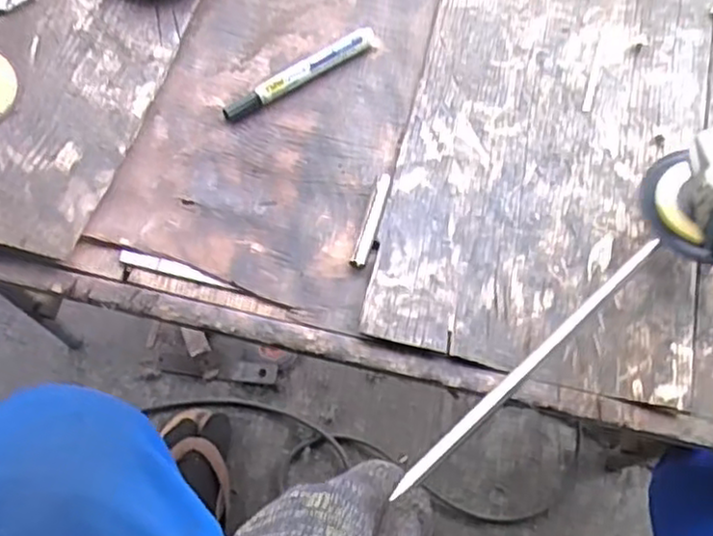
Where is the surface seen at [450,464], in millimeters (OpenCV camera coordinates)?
(110, 230, 840)

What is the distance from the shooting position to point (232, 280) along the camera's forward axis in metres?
0.518

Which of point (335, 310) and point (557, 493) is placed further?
point (557, 493)

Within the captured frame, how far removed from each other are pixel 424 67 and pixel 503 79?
65 millimetres

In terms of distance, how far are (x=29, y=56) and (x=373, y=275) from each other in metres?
0.306

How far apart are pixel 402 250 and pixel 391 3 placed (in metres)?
0.223

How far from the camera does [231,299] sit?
51.6 centimetres

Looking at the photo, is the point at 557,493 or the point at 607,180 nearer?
the point at 607,180

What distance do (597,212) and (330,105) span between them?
22.4cm

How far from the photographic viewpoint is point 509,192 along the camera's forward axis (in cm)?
55.2

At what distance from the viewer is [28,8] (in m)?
0.548

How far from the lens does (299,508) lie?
35.5cm

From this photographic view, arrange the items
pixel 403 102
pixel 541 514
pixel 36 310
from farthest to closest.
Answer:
pixel 541 514 > pixel 36 310 > pixel 403 102

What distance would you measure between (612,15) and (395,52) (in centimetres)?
18.9

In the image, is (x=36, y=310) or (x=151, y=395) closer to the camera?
(x=36, y=310)

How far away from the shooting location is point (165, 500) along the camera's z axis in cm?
39.3

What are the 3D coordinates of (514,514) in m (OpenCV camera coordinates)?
(0.183, 0.285, 0.830)

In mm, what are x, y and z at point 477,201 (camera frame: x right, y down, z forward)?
(92, -50, 546)

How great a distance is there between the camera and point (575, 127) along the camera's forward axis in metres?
0.573

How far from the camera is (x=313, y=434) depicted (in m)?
0.849

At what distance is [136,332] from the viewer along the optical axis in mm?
881

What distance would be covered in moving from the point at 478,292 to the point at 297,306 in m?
0.131

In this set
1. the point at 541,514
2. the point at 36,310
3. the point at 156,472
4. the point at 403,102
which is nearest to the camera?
the point at 156,472
